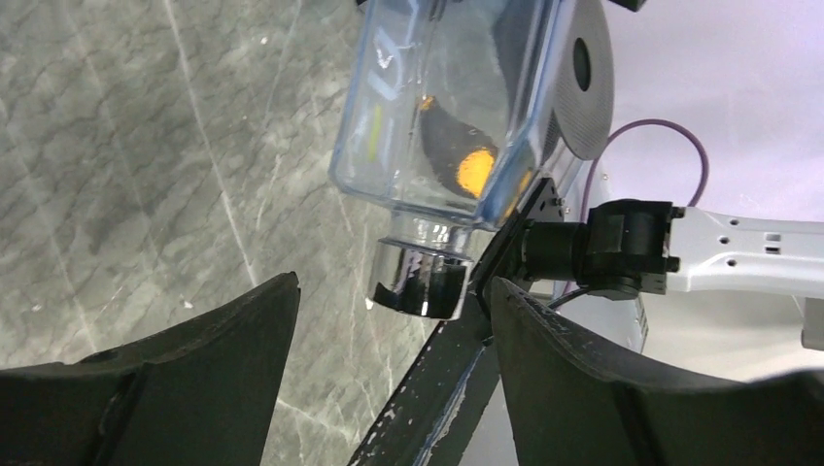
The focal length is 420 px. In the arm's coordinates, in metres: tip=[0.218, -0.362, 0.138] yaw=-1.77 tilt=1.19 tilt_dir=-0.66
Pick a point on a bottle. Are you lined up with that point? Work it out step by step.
Bottle: pixel (453, 126)
Going straight down, the gripper lands at: (393, 284)
Offset right in the image ~ 0.001 m
Offset up in the image ~ 0.052 m
Image right, in the arm's axes = (cos(yaw), sin(yaw)) = (cos(-1.77), sin(-1.77)) = (-0.198, -0.980)
Image up, in the arm's axes = (-sin(yaw), cos(yaw)) = (0.980, -0.198)
Move = offset right * image right + offset up * image up = 0.001 * (-0.198, -0.980) + 0.052 * (0.980, -0.198) = (0.051, -0.011) m
New position = tip + move = (0.218, -0.362) + (0.051, -0.011) = (0.269, -0.373) m
Length of the move = sqrt(0.051**2 + (-0.011)**2) = 0.052 m
Lined up (within 0.02 m)? 0.052 >= 0.02, so no
